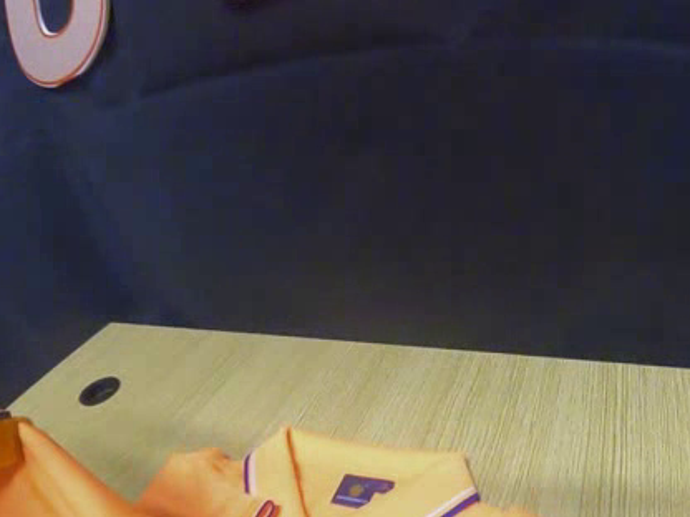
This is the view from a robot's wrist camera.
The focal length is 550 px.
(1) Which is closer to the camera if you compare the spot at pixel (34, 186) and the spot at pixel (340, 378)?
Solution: The spot at pixel (340, 378)
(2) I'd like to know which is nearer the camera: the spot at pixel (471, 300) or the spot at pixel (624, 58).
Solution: The spot at pixel (624, 58)
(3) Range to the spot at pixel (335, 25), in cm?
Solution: 33.9 centimeters
